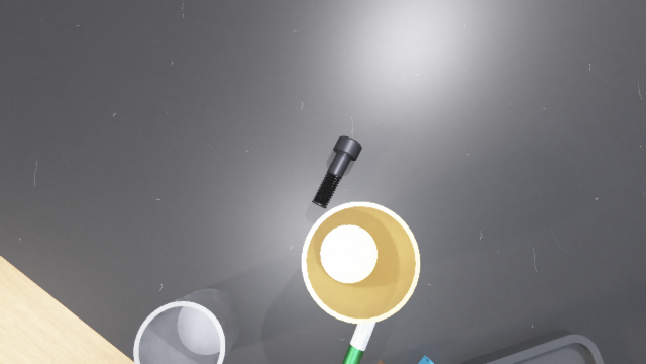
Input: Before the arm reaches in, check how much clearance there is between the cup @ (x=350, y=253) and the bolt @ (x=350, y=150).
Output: roughly 0.015 m
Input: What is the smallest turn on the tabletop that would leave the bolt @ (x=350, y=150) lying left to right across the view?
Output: roughly 63 deg
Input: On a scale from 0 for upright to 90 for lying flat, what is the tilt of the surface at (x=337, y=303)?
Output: roughly 9 deg
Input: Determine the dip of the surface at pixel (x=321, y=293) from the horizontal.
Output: roughly 80 deg
